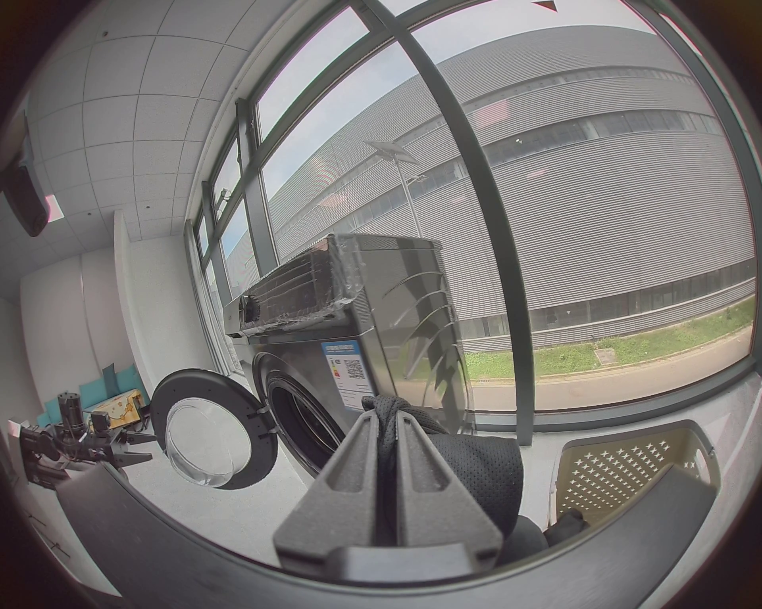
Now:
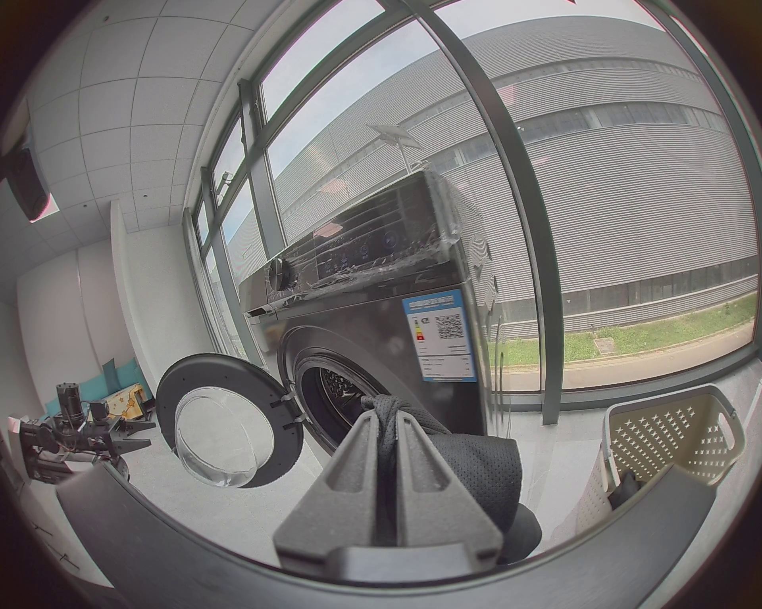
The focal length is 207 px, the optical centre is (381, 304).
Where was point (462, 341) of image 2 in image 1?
[365, 382]
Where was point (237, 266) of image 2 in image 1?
[235, 280]
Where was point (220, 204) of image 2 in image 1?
[219, 219]
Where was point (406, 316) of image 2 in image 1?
[325, 356]
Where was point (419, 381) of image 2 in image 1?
[343, 408]
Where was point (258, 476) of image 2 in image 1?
[235, 479]
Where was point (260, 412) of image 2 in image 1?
[239, 422]
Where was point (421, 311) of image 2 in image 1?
[334, 353]
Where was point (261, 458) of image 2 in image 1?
[239, 464]
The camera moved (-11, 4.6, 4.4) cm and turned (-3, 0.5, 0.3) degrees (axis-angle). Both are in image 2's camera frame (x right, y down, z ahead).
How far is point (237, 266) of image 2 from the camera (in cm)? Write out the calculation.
Same point in image 1: (235, 280)
Lens distortion: too large to triangulate
Depth by eye ≈ 213.2 cm
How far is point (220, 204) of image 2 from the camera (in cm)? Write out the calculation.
Same point in image 1: (219, 219)
Lens distortion: too large to triangulate
Depth by eye ≈ 197.5 cm
